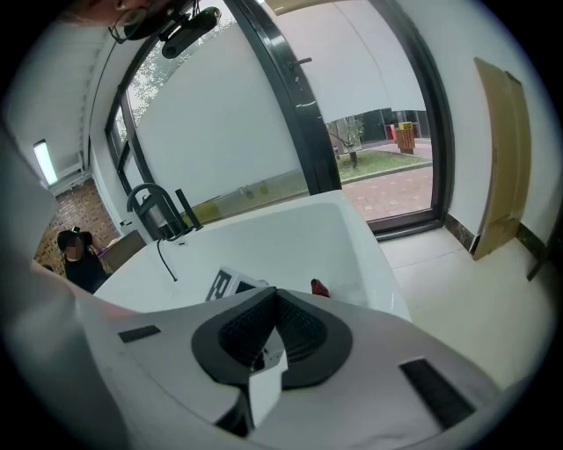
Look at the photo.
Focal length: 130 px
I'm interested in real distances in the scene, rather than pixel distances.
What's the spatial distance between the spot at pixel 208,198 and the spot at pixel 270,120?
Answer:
78.2cm
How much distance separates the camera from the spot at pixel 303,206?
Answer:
34.3cm
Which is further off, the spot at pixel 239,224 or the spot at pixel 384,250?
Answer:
the spot at pixel 384,250
